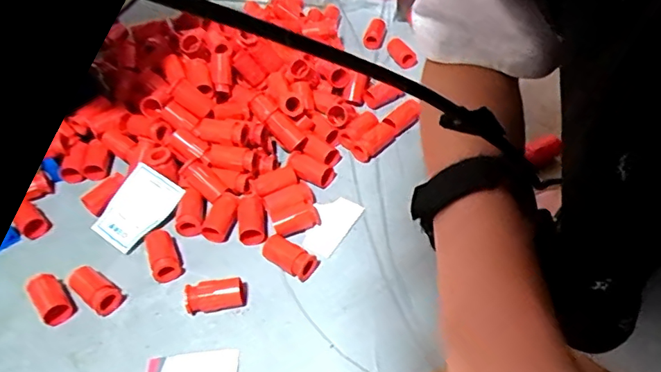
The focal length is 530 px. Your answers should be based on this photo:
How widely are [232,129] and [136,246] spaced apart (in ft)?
0.474

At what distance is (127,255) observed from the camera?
1.647 ft

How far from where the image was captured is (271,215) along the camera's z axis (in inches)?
19.64

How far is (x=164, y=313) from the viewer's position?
0.452 meters

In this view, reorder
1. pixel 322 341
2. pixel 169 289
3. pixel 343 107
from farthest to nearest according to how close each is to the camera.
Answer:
1. pixel 343 107
2. pixel 169 289
3. pixel 322 341

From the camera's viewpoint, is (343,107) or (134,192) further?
(343,107)

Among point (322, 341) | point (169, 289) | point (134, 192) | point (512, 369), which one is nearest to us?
point (512, 369)

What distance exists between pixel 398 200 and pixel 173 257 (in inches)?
8.50

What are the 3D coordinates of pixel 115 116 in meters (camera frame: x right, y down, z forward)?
(-0.236, -0.076, 0.587)

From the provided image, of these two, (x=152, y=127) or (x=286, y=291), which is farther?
(x=152, y=127)

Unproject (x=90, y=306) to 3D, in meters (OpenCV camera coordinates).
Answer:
(-0.201, 0.101, 0.444)

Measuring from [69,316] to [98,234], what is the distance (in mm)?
95

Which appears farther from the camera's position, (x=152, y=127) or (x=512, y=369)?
(x=152, y=127)

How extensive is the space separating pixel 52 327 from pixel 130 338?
68mm

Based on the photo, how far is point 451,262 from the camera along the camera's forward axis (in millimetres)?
262

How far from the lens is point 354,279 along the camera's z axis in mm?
462

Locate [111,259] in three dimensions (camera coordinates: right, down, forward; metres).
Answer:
(-0.210, 0.070, 0.509)

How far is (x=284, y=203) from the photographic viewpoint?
50.4 centimetres

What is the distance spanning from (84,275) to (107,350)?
0.069 metres

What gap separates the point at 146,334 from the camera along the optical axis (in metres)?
0.438

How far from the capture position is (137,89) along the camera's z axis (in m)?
0.634

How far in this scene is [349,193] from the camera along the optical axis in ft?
1.729

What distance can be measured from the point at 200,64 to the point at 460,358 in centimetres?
47.4
